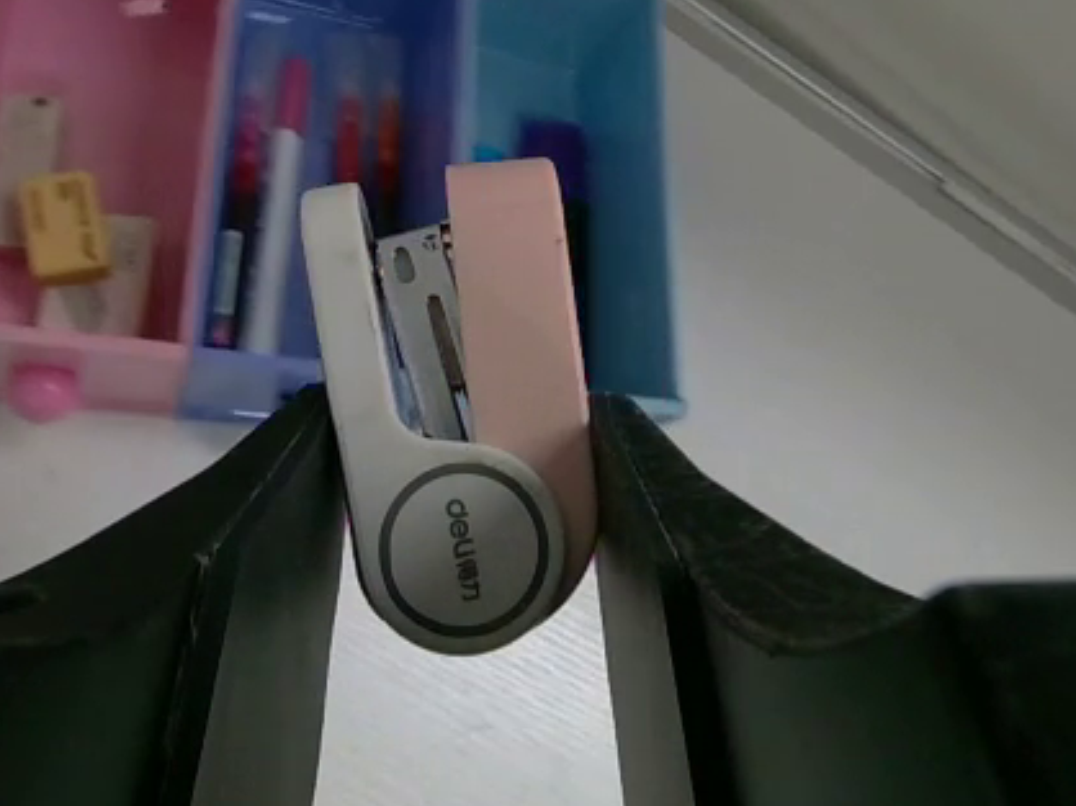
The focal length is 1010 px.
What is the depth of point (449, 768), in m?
0.323
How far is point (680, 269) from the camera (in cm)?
42.0
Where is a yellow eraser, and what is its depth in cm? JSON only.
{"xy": [65, 227], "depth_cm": 30.8}
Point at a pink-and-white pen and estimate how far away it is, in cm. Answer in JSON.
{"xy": [276, 233], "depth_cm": 34.6}
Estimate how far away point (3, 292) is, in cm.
31.8
